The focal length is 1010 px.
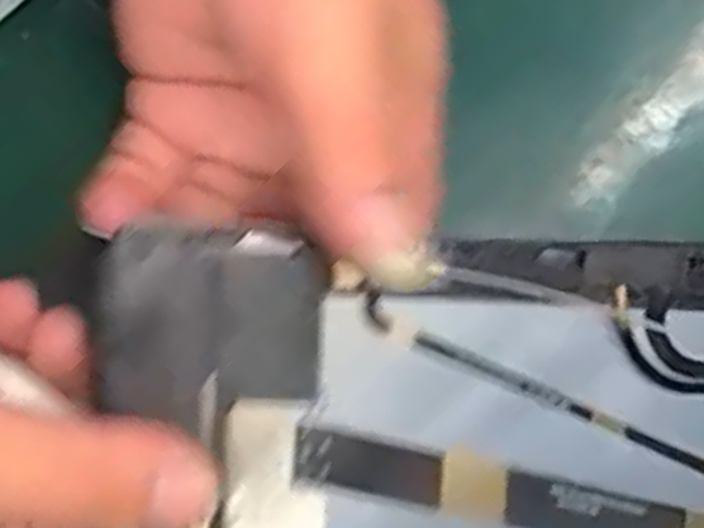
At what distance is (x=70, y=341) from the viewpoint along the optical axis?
22.2 centimetres

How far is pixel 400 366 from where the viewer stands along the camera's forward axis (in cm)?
22.4

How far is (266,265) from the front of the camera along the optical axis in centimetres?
21.6

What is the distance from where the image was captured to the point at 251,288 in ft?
0.706

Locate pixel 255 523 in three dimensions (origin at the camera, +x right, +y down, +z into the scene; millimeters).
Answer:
(-22, 57, 216)

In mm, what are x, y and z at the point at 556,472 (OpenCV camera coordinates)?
(46, 49, 234)

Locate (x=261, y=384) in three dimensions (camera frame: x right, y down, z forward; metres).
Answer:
(-0.020, 0.026, 0.216)

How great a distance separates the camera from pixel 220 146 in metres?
0.251

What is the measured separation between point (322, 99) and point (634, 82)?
0.164 metres

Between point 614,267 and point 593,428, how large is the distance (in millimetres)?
37

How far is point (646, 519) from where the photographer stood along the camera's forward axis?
0.786ft

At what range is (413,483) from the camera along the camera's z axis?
22.4 cm

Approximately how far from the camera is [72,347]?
0.727ft

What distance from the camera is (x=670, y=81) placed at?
339 millimetres
